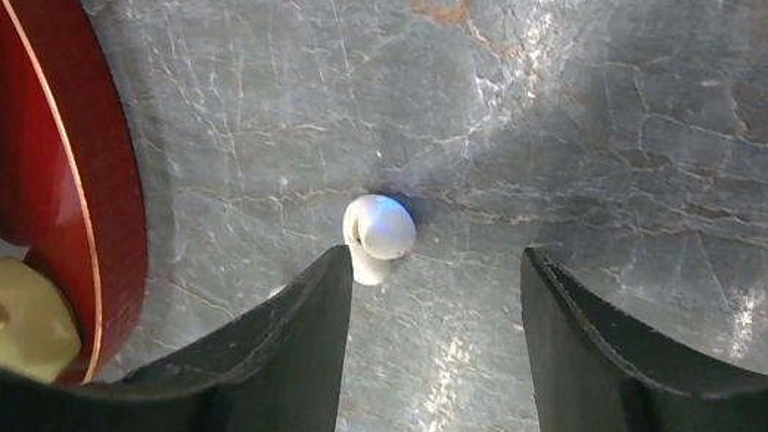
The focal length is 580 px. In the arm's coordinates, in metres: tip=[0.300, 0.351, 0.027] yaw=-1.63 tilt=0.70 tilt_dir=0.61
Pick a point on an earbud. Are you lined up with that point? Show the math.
Earbud: pixel (379, 230)
Spot straight below the gripper: (459, 239)
Offset right in the image ≈ -0.018 m
Offset up in the image ≈ 0.004 m
Image right, in the arm's axes = (cos(yaw), sin(yaw)) = (cos(-1.63), sin(-1.63)) = (-0.059, -0.998)
Image up, in the arm's axes = (-sin(yaw), cos(yaw)) = (0.998, -0.059)
Move = offset right * image right + offset up * image up = -0.018 * (-0.059, -0.998) + 0.004 * (0.998, -0.059) = (0.005, 0.018) m
Target = tip + move = (0.300, 0.351) + (0.005, 0.018) = (0.305, 0.369) m
Length of the move = sqrt(0.005^2 + 0.018^2) = 0.019 m
Lined up (within 0.02 m)? 0.019 < 0.02, so yes
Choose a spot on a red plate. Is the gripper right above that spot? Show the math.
Red plate: pixel (58, 189)
Spot straight below the gripper: (459, 239)
Offset right in the image ≈ -0.190 m
Offset up in the image ≈ -0.016 m (measured in the arm's xy plane; from this camera angle, the point appears above the landing spot)
Image right, in the arm's axes = (cos(yaw), sin(yaw)) = (cos(-1.63), sin(-1.63)) = (-0.059, -0.998)
Image up, in the arm's axes = (-sin(yaw), cos(yaw)) = (0.998, -0.059)
Move = offset right * image right + offset up * image up = -0.190 * (-0.059, -0.998) + (-0.016) * (0.998, -0.059) = (-0.005, 0.191) m
Target = tip + move = (0.300, 0.351) + (-0.005, 0.191) = (0.295, 0.542) m
Length of the move = sqrt((-0.005)^2 + 0.191^2) = 0.191 m
Lined up (within 0.02 m)? 0.191 >= 0.02, so no
